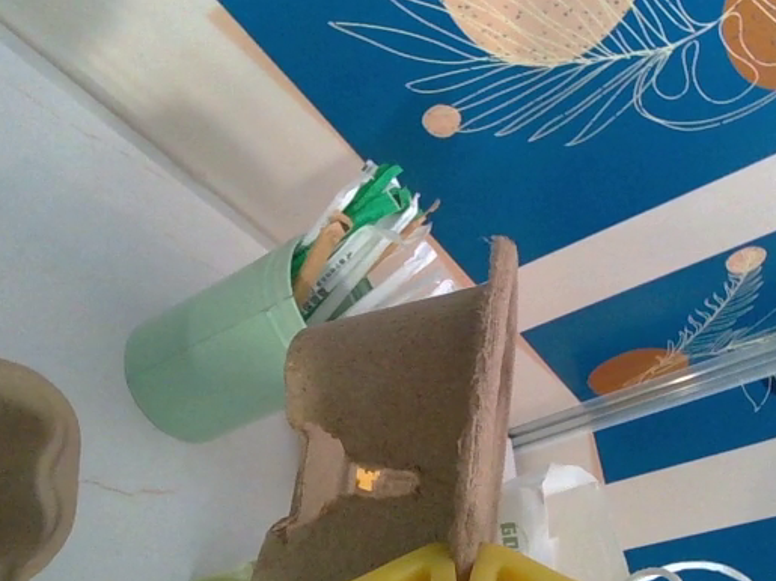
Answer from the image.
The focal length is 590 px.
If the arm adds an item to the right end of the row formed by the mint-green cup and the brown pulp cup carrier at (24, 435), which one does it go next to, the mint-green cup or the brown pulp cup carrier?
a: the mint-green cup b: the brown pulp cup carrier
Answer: a
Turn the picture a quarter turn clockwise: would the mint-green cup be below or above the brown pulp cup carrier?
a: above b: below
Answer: b
